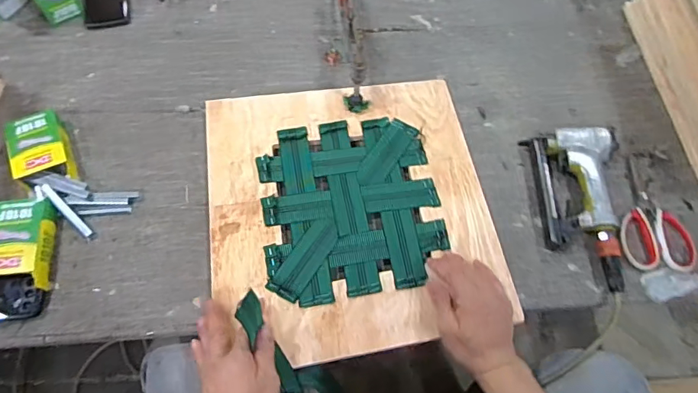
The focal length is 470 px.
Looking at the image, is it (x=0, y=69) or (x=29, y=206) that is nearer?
(x=29, y=206)

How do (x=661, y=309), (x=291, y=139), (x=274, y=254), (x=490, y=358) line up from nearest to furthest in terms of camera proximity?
1. (x=490, y=358)
2. (x=274, y=254)
3. (x=291, y=139)
4. (x=661, y=309)

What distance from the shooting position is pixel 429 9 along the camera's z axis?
91.8 cm

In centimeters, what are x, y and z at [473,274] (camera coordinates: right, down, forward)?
(15.8, 10.0, 60.1)

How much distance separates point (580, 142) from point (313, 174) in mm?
413

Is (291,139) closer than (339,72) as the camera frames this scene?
Yes

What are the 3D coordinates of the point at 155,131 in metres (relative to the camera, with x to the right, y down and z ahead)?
(-0.315, -0.105, 0.770)

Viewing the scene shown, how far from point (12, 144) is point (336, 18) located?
575 mm

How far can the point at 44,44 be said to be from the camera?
0.844 meters

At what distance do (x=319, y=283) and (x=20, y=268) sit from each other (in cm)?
39.3

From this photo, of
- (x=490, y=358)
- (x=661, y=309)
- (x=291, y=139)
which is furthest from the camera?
(x=661, y=309)

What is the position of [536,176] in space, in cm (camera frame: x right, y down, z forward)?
(28.9, -3.1, 73.1)

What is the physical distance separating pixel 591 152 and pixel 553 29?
29.6 cm

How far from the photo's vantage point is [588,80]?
830mm

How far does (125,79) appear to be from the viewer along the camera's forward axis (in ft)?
2.697

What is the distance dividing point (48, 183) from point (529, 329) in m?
1.043

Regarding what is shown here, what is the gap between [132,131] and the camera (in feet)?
2.525

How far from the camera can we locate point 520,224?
2.305 ft

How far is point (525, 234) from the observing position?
0.694 meters

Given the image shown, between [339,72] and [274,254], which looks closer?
[274,254]

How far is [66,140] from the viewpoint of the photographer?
745mm

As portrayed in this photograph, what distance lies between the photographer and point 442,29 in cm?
89.1

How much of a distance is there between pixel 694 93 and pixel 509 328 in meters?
0.507
